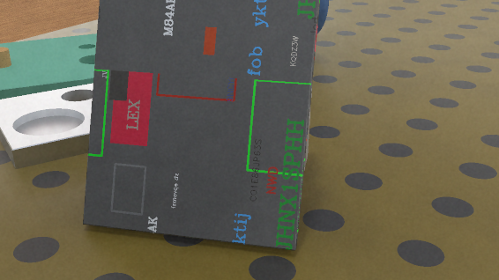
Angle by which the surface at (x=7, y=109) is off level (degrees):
0
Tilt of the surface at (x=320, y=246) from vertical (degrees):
90
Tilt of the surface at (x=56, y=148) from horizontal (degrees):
90
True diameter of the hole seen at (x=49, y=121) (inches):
1.6
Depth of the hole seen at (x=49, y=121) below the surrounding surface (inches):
0.2
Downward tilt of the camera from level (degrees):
25
